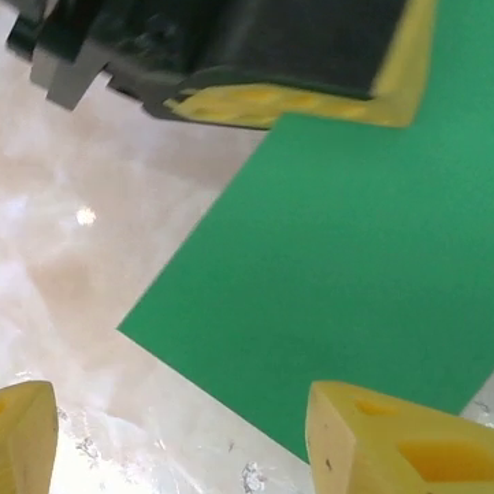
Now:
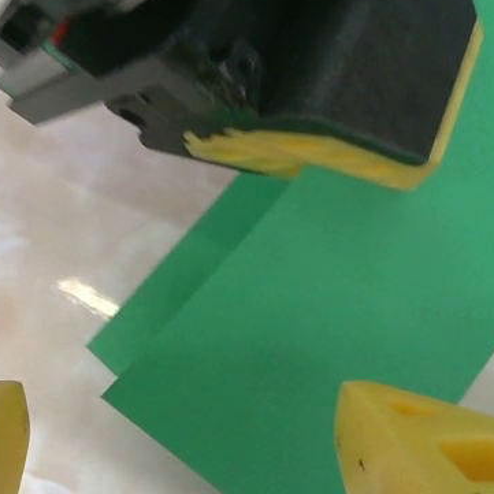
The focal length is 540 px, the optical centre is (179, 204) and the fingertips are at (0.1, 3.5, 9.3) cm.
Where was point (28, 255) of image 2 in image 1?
[96, 227]
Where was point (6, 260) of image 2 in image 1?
[79, 233]
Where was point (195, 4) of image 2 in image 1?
out of view
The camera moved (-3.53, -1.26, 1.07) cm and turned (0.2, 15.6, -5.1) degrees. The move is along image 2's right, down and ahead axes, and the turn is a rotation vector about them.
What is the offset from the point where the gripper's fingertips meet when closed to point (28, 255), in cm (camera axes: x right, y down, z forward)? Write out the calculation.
Match in image 1: (96, 227)
Lens distortion: small
With the camera's turn undone = (96, 227) rotated by (-0.2, -15.6, 5.1) degrees = (-67, 216)
Parallax in x = -67 - 28 = -95 px
Pixels from centre = -67 - 179 = -246 px
Depth = (focal length · move right - pixels from centre · move ahead) / parallax = (540 · (-3.53) - (-246) · 1.07) / (-95) = (-1906.2 - (-263.22)) / (-95) = -1642.98 / (-95) = 17.3 cm
Right of the camera = (x - centre x) · depth / focal length = (28 - 179) · 17.3 / 540 = -4.8 cm
Down from the camera = (y - centre y) · depth / focal length = (255 - 204) · 17.3 / 540 = 1.6 cm
Offset = (right, down, depth) - fingertips = (-4.8, 1.6, 17.3) - (0.1, 3.5, 9.3) = (-4.9, -1.9, 8.0) cm
Between the fingers? no
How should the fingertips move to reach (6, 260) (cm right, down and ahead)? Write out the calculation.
Match in image 1: (79, 233)
Lens distortion: small
With the camera's turn undone = (79, 233) rotated by (-0.2, -15.6, 5.1) degrees = (-88, 221)
Parallax in x = -88 - 6 = -94 px
Pixels from centre = -88 - 179 = -267 px
Depth = (focal length · move right - pixels from centre · move ahead) / parallax = (540 · (-3.53) - (-267) · 1.07) / (-94) = (-1906.2 - (-285.69)) / (-94) = -1620.51 / (-94) = 17.2 cm
Right of the camera = (x - centre x) · depth / focal length = (6 - 179) · 17.2 / 540 = -5.5 cm
Down from the camera = (y - centre y) · depth / focal length = (260 - 204) · 17.2 / 540 = 1.8 cm
Offset = (right, down, depth) - fingertips = (-5.5, 1.8, 17.2) - (0.1, 3.5, 9.3) = (-5.6, -1.7, 7.9) cm
Between the fingers? no
